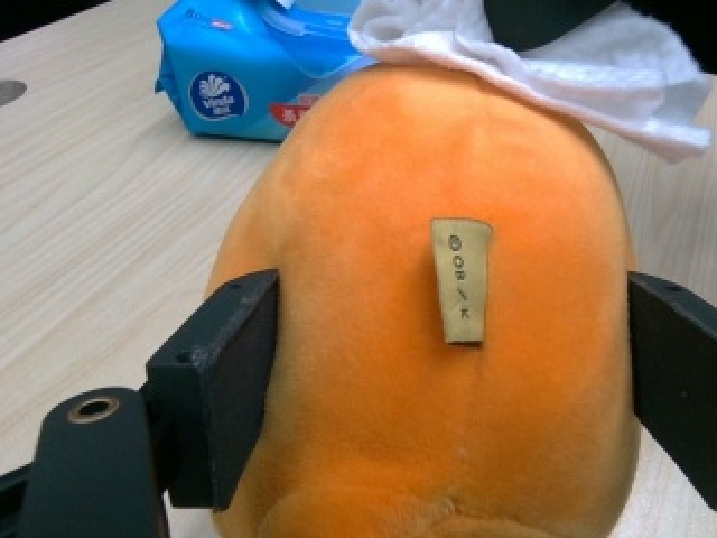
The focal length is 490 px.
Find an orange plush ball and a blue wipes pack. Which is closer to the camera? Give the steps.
Orange plush ball: at (433, 438), depth ≈ 7.1 cm
Blue wipes pack: at (256, 52), depth ≈ 26.0 cm
Comparison: 7.1 < 26.0
Closer to the camera: orange plush ball
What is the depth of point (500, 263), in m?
0.07
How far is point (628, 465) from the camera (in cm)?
8.3
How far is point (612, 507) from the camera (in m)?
0.08
